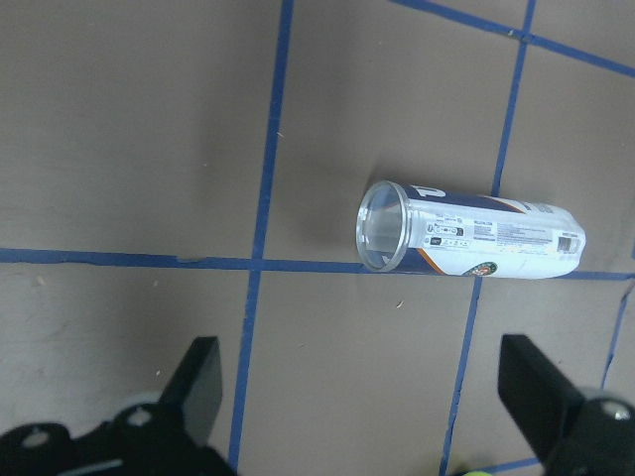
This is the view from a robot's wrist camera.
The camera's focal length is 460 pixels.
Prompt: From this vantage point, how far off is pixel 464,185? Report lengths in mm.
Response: 459 mm

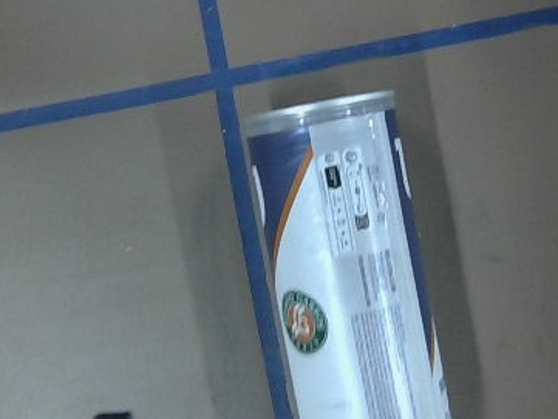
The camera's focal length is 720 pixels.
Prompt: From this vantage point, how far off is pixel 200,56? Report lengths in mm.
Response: 386 mm

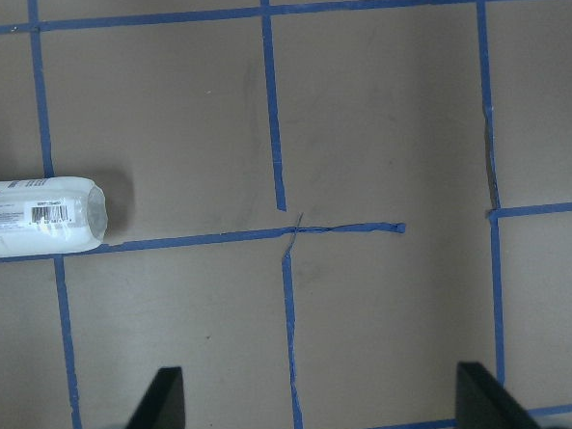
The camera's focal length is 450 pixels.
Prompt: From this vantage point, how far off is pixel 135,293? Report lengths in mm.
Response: 484 mm

